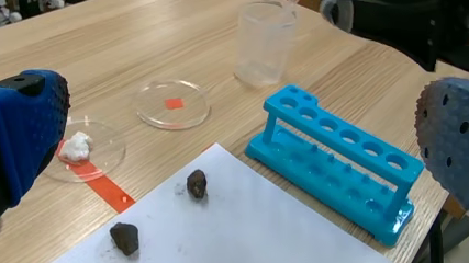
Question: Longest visible extent of the cup?
Answer: 11.2 centimeters

Question: depth of the cup
Answer: 52.4 centimeters

Question: Give your best guess for how wide the cup is.
Answer: 6.6 centimeters

